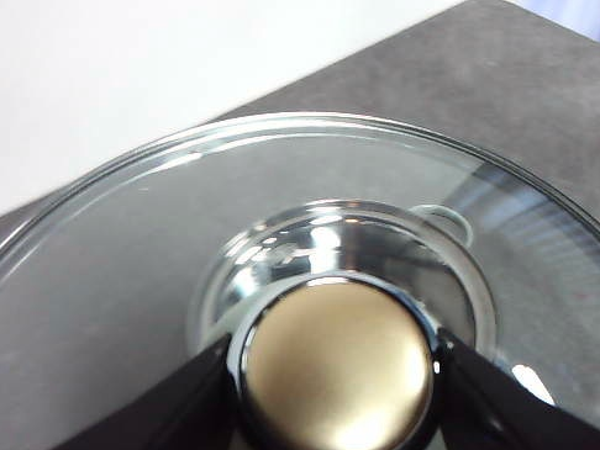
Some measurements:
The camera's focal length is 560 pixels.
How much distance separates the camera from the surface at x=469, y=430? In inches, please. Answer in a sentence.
The distance between the lens and the surface at x=469, y=430 is 4.2 inches.
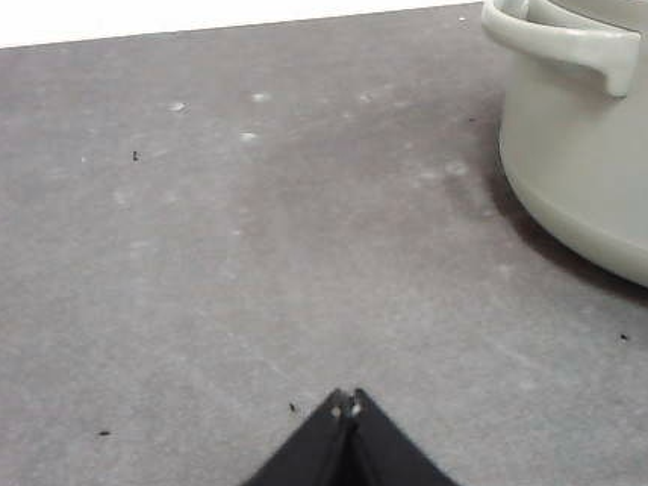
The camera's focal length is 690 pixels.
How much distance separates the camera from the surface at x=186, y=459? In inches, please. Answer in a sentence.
The distance between the lens and the surface at x=186, y=459 is 9.9 inches.
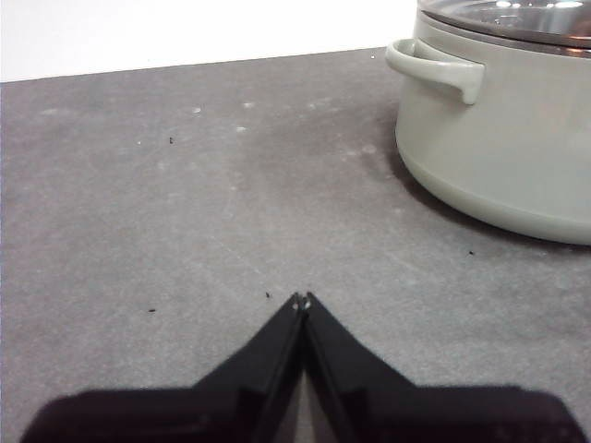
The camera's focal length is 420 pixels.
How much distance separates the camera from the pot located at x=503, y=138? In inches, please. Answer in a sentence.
The distance between the lens and the pot located at x=503, y=138 is 10.1 inches.
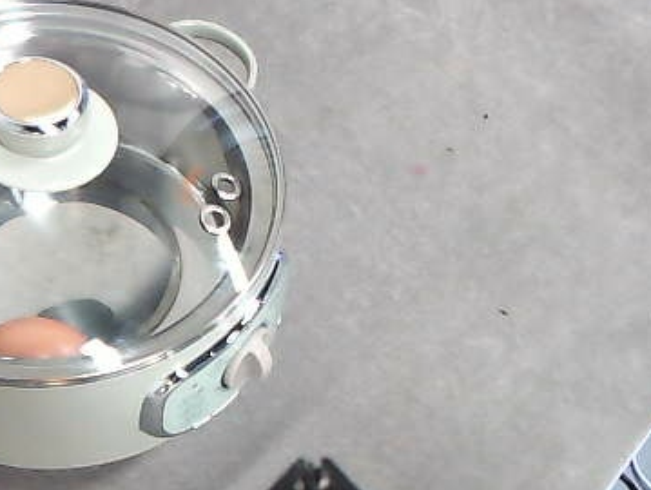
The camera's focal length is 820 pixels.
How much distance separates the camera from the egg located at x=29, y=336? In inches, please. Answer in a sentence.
The distance between the lens and the egg located at x=29, y=336 is 16.4 inches.
